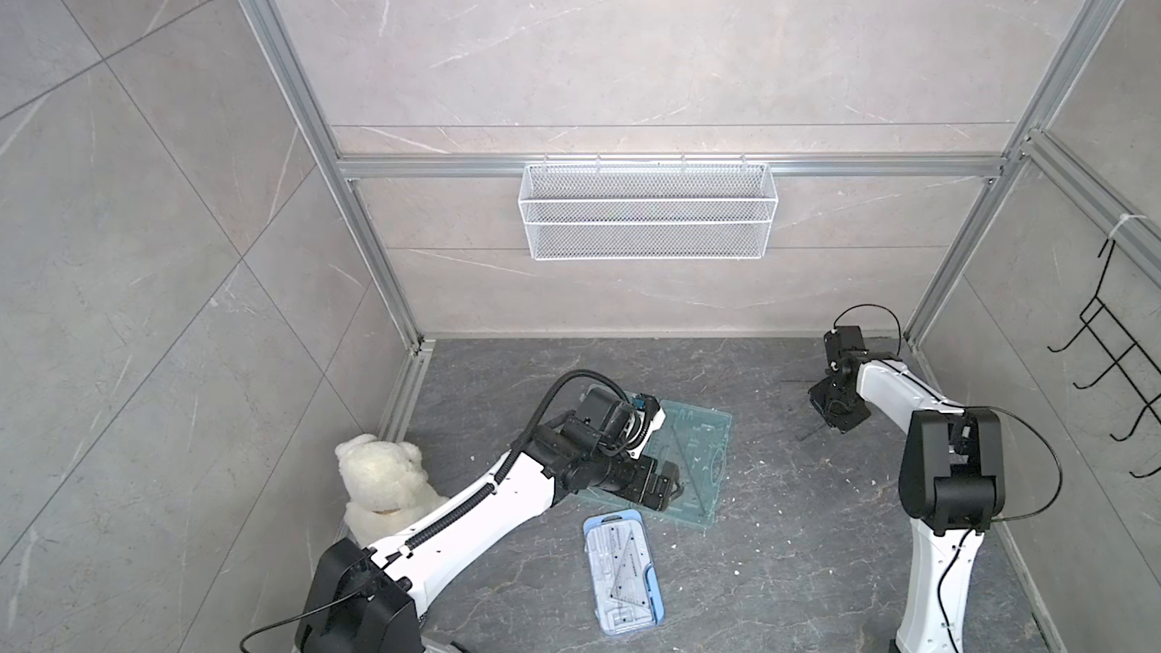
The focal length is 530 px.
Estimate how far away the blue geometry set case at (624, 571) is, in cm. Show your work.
Physical size ~ 20.1 cm
Endpoints: (616, 510), (632, 632)
Size in pixels = sqrt((632 - 616)**2 + (632 - 510)**2) = 123 px
Distance = focal length * physical size / size in pixels = 530 * 20.1 / 123 = 86.6 cm
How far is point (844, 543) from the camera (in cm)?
91.9
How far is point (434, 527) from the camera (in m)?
0.47
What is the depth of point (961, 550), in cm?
60.3
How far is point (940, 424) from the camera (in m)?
0.60
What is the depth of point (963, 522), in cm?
60.9
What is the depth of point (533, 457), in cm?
56.8
